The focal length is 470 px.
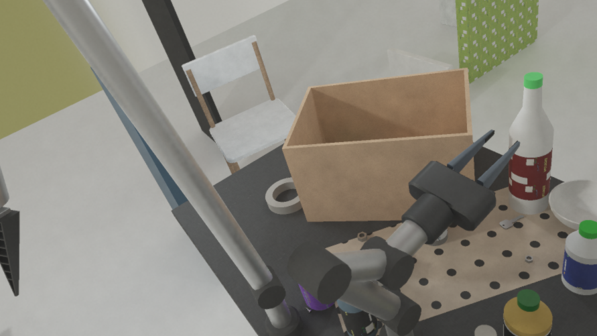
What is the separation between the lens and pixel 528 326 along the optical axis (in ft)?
2.215

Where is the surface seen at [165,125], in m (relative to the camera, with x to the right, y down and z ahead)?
(-0.169, -0.054, 0.589)

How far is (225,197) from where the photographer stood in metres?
1.280

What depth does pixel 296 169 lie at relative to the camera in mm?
1018

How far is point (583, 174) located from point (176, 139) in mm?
2258

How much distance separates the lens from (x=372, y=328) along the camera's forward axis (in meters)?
0.823

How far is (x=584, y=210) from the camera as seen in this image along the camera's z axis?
928 millimetres

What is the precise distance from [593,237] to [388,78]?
55.3 centimetres

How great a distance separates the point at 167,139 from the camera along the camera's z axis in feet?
1.954

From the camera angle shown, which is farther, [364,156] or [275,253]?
[275,253]

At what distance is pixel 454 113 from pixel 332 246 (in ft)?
1.437

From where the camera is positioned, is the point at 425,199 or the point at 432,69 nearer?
the point at 425,199

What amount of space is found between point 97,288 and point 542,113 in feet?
7.868

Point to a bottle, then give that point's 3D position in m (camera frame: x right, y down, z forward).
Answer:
(526, 316), at (0.331, 0.216, 0.676)

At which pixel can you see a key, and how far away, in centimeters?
(509, 223), 95.2 centimeters

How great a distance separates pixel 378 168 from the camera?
0.963 m

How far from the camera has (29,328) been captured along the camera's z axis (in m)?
2.424

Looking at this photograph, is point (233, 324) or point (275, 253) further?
point (233, 324)

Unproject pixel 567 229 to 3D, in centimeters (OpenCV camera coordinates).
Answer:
(52.4, 12.0, 90.9)
